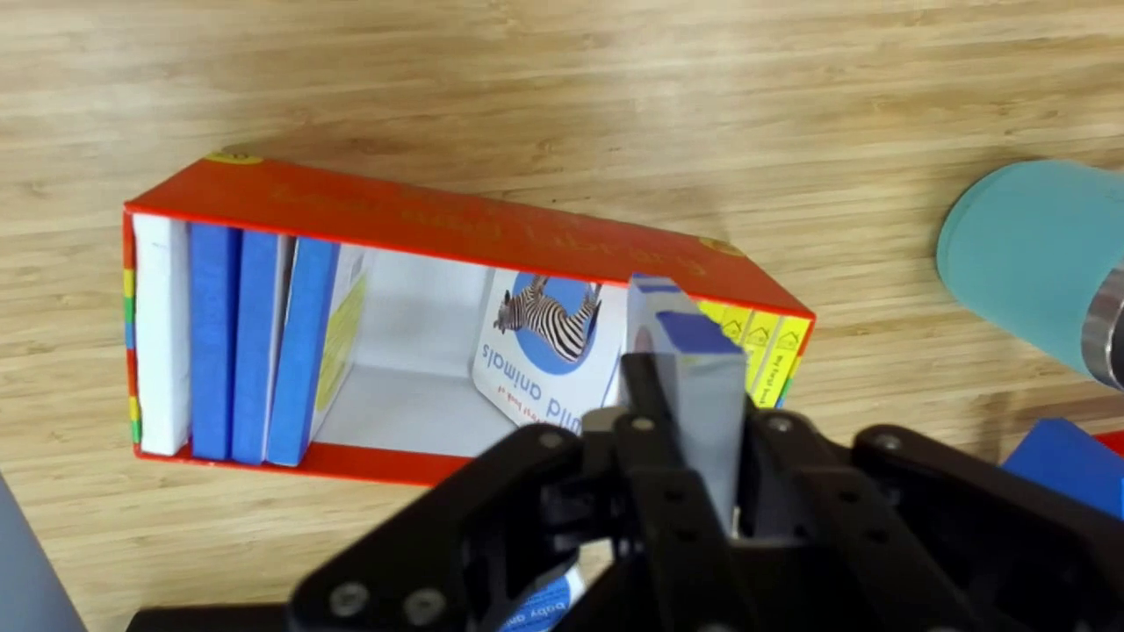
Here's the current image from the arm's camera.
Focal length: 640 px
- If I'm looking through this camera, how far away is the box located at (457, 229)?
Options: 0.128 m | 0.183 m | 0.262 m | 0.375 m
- 0.262 m
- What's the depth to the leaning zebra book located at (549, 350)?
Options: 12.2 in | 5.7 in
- 12.2 in
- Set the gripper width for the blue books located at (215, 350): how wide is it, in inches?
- 0.6 in.
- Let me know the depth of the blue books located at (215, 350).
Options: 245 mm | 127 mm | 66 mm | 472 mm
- 245 mm
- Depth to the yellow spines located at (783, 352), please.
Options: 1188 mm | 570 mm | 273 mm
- 273 mm
